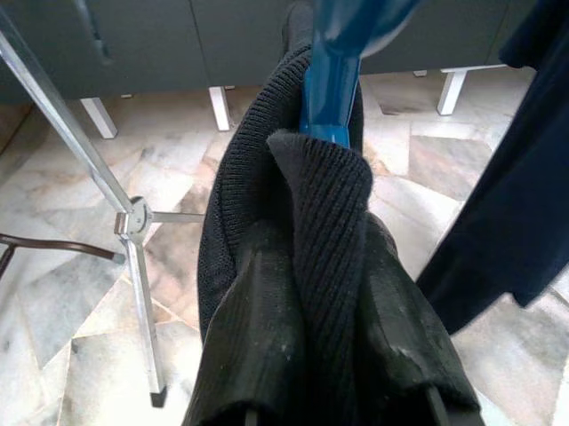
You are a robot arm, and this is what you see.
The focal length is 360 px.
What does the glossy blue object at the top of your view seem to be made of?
It seems to be made of smooth, shiny plastic.

Of the spot at [113, 335] and the spot at [71, 257], which sits deeper in the scene?
the spot at [71, 257]

Guess how far the ribbed black knit near [320, 267] is from the lens. Roughly is fine.
6 centimetres

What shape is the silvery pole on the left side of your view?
It is long, thin and straight, like a slender tube.

What's the camera depth reading for the spot at [206, 232]? Roughly is fine.
11 centimetres

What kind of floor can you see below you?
It is a floor of pale, marble-like tiles in mottled white, grey and pinkish tones.

